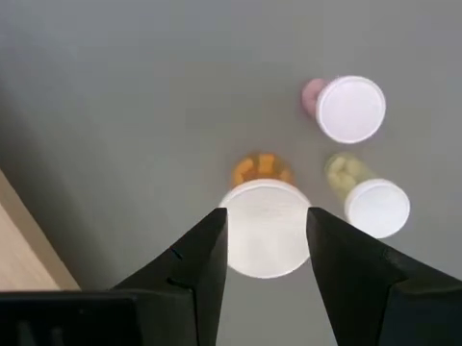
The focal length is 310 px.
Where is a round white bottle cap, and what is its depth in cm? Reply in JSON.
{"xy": [377, 206], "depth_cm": 13.6}
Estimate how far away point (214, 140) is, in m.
0.19
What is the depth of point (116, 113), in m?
0.19
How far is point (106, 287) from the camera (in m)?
0.22
